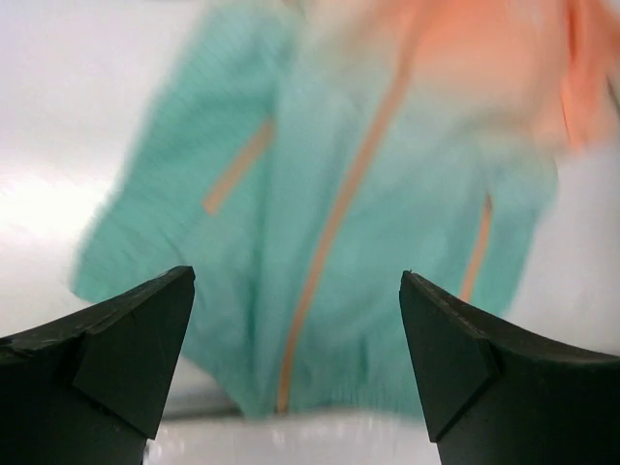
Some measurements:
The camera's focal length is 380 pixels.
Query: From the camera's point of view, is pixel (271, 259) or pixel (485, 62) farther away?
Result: pixel (485, 62)
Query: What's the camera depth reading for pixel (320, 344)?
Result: approximately 36.7 centimeters
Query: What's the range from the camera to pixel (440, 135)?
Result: approximately 40.5 centimeters
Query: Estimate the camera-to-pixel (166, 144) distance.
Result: approximately 31.9 centimeters
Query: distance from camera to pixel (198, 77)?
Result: approximately 32.8 centimeters
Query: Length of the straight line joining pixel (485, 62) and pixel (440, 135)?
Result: approximately 10.6 centimeters
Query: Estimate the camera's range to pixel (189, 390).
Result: approximately 32.6 centimeters
